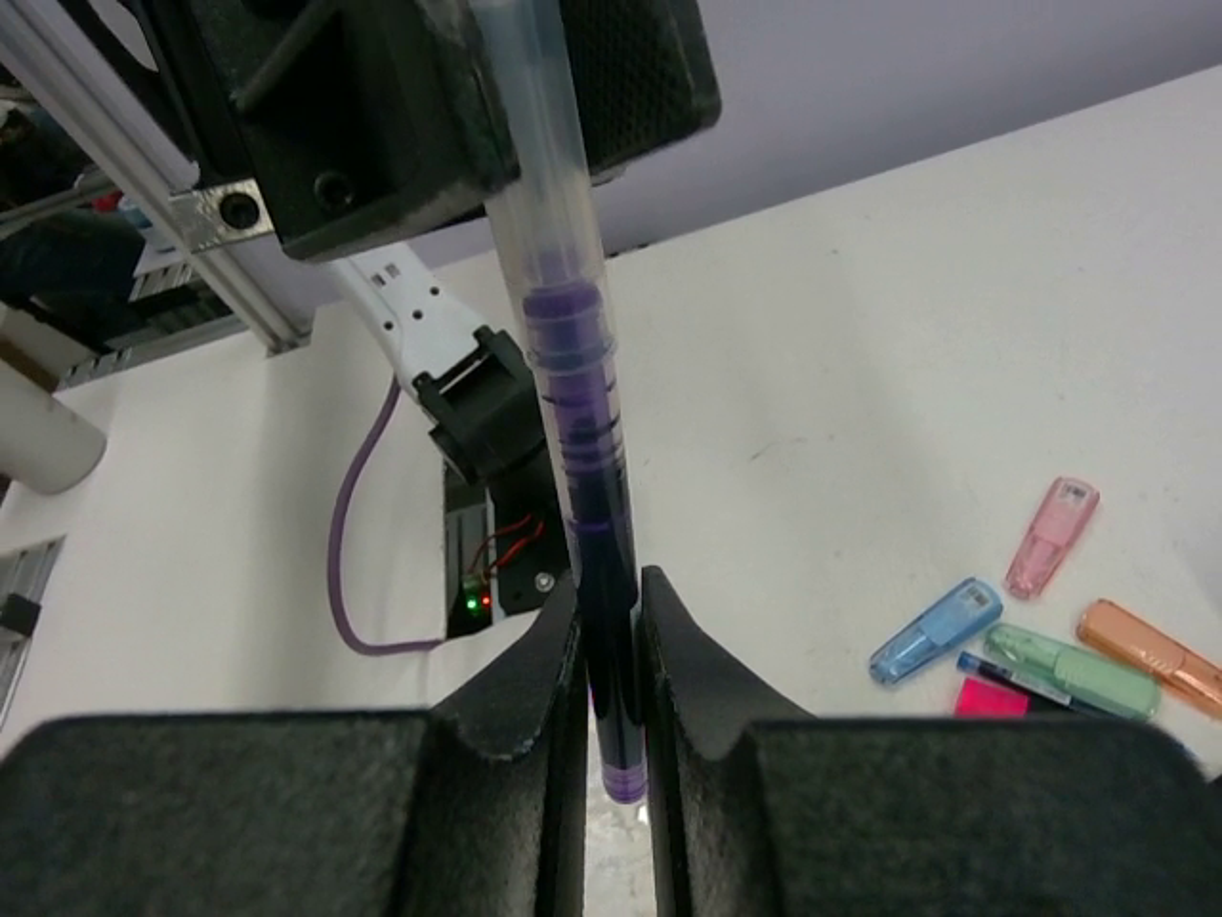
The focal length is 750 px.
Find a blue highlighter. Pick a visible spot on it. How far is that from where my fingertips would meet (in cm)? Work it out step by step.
Where the fingertips would meet: pixel (619, 560), depth ≈ 14.9 cm
Blue highlighter: pixel (969, 606), depth ≈ 43.3 cm
Forward = object depth - fingertip depth = 43.3 - 14.9 = 28.4 cm
Right of the fingertips ≈ 20.0 cm
Down from the fingertips ≈ 6.1 cm
Straight-line distance = √(forward² + right² + down²) = √(28.4² + 20.0² + 6.1²) = 35.3 cm
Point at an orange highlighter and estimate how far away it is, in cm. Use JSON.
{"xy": [1110, 629], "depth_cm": 40.6}
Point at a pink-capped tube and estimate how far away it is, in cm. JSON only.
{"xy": [1072, 501], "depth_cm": 45.1}
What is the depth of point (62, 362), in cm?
175.9
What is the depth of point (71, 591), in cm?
64.9
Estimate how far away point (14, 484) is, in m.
0.748
